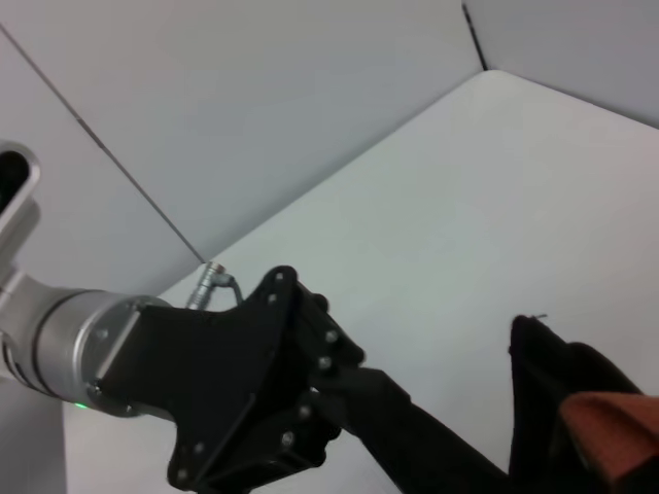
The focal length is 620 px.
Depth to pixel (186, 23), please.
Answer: The camera is 606 mm from pixel (186, 23).
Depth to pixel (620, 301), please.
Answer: The camera is 430 mm from pixel (620, 301).
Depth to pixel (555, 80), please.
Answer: The camera is 634 mm from pixel (555, 80).
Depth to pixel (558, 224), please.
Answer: The camera is 505 mm from pixel (558, 224).
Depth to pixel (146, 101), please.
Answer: The camera is 623 mm from pixel (146, 101).
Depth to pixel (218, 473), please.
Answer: The camera is 196 mm from pixel (218, 473).
